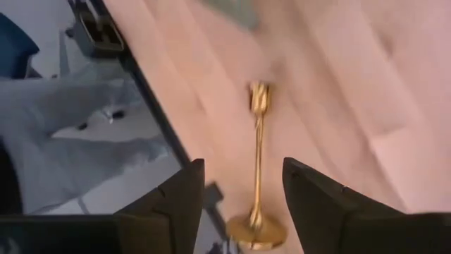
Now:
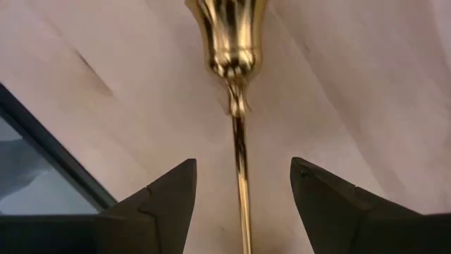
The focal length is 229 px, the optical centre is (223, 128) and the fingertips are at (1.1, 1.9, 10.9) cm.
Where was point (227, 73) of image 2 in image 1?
[256, 112]
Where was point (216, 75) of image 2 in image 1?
[251, 112]
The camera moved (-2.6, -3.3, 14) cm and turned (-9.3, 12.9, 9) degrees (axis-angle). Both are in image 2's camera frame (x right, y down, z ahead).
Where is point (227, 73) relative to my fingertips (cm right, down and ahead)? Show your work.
Match in image 1: (256, 112)
Lens distortion: small
With the camera's turn undone = (256, 112) rotated by (9.3, -12.9, -9) degrees = (199, 73)
Shift in x = 199 - 227 = -28 px
Pixels from centre = 199 - 223 = -24 px
Depth = (focal length * move right - pixels from centre * move ahead) / shift = (229 * (-2.6) - (-24) * 14) / (-28) = (-595.4 - (-336)) / (-28) = -259.4 / (-28) = 9.3 cm
Right of the camera = (x - centre x) * depth / focal length = (227 - 223) * 9.3 / 229 = 0.2 cm
Down from the camera = (y - centre y) * depth / focal length = (73 - 128) * 9.3 / 229 = -2.2 cm
From the fingertips = (right, down, depth) - fingertips = (0.2, -2.2, 9.3) - (1.1, 1.9, 10.9) = (-0.9, -4.1, -1.6) cm
Between the fingers? no
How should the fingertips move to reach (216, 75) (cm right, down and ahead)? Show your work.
Match in image 1: (251, 112)
Lens distortion: small, but the shift is too small to rely on once the turn is undone
Depth ~ 9.6 cm
Right of the camera = (x - centre x) * depth / focal length = (216 - 223) * 9.6 / 229 = -0.3 cm
Down from the camera = (y - centre y) * depth / focal length = (75 - 128) * 9.6 / 229 = -2.2 cm
From the fingertips = (right, down, depth) - fingertips = (-0.3, -2.2, 9.6) - (1.1, 1.9, 10.9) = (-1.4, -4.1, -1.3) cm
Between the fingers? no
